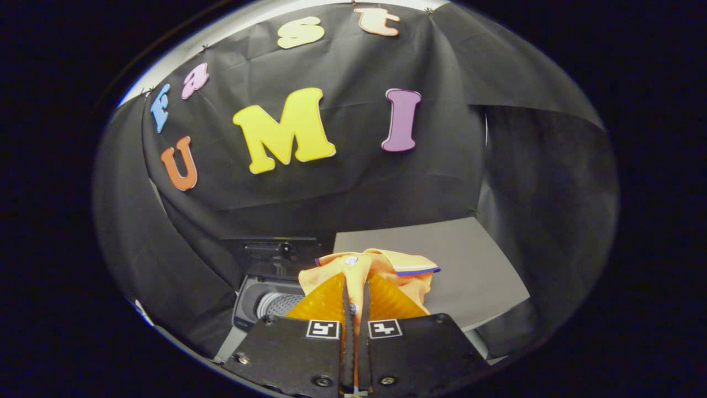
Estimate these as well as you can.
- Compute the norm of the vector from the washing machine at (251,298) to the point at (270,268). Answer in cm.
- About 19.9 cm apart.
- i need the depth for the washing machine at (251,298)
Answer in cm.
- Around 47.0 cm.
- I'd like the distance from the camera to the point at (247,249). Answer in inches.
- I'd estimate 17.9 in.
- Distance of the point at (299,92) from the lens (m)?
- It's roughly 0.479 m from the lens.
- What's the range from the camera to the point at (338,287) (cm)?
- 11.3 cm from the camera.
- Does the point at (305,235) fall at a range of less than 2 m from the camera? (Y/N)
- Y
